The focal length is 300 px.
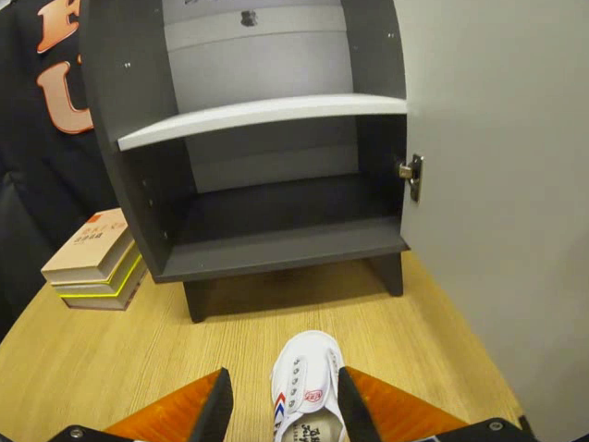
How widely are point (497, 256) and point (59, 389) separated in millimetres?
620

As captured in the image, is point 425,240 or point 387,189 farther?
point 387,189

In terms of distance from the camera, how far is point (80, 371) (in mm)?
344

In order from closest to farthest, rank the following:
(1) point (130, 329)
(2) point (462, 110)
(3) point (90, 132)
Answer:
(2) point (462, 110) < (1) point (130, 329) < (3) point (90, 132)

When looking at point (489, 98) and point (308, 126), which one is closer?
point (489, 98)

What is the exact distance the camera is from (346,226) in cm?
45.4

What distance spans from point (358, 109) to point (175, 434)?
338 millimetres

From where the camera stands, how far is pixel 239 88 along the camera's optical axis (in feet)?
1.727

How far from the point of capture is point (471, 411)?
0.245 meters

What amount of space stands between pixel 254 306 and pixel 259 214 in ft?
0.580

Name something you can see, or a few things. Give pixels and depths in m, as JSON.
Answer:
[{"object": "shoe cabinet", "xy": [260, 136], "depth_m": 0.591}, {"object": "wooden table", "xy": [103, 358], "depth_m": 0.375}]

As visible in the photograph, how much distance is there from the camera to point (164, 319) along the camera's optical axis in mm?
459

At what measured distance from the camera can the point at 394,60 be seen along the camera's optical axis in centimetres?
33.1

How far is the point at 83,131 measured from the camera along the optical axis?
709 mm

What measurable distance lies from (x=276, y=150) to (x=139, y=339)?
485 millimetres

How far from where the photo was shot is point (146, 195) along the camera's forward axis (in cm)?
36.2

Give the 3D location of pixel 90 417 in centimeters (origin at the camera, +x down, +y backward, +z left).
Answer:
(30.9, -26.4, 29.1)

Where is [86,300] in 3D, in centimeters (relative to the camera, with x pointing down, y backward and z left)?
(17.2, -48.0, 41.4)
